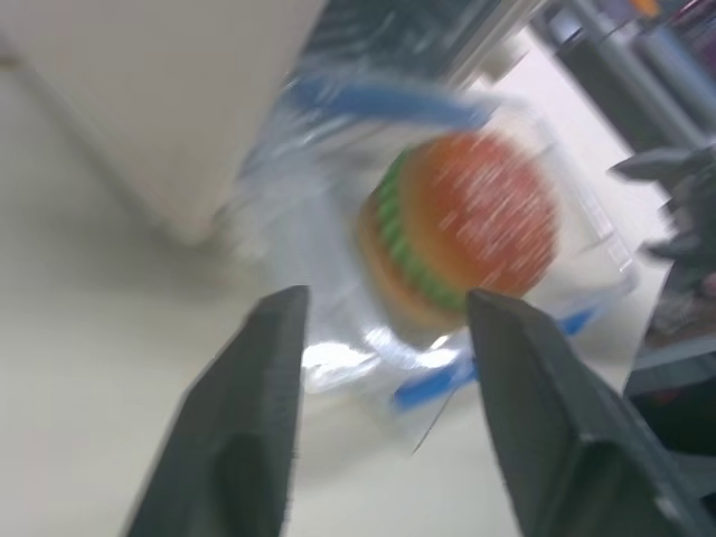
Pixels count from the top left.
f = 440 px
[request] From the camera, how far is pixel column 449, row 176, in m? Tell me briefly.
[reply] Pixel column 449, row 176 appears at a camera distance of 0.211 m.
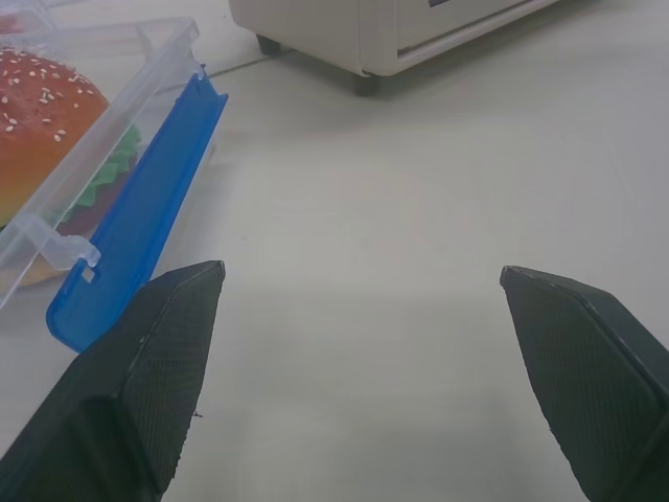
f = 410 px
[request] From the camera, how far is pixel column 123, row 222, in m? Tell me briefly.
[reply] Pixel column 123, row 222 appears at a camera distance of 0.131 m.
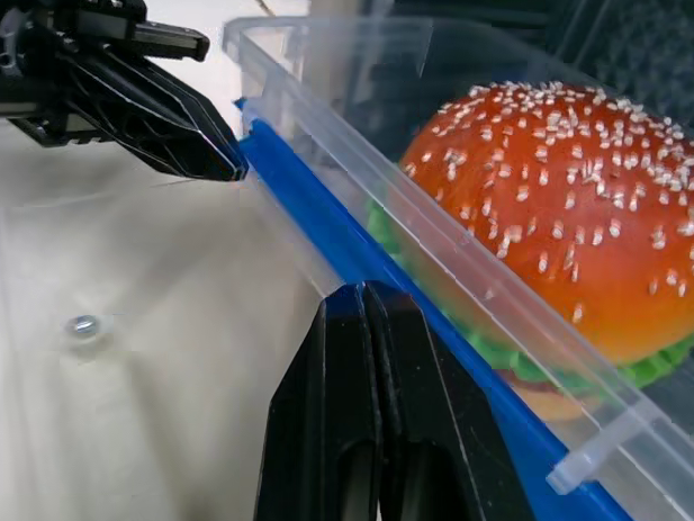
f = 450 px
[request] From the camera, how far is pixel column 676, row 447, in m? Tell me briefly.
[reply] Pixel column 676, row 447 appears at a camera distance of 0.075 m.
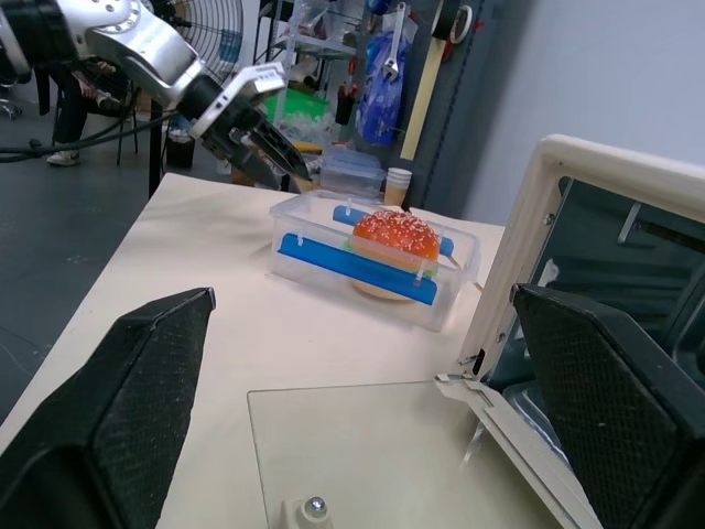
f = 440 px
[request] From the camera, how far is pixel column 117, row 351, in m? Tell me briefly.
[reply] Pixel column 117, row 351 appears at a camera distance of 0.067 m.
